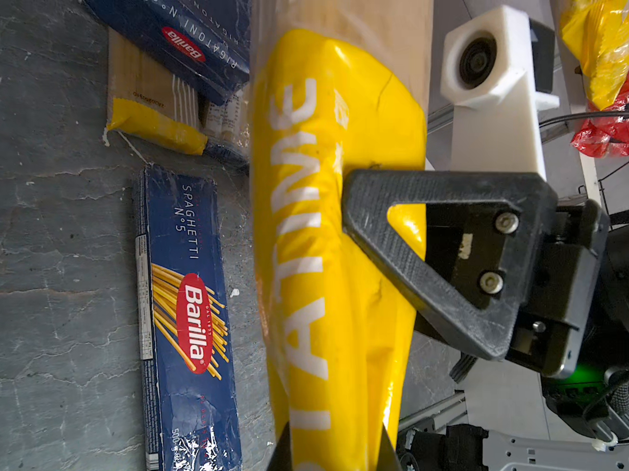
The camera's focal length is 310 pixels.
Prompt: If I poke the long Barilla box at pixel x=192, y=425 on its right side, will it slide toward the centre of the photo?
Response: no

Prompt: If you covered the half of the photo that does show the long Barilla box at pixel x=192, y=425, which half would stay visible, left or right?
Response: right

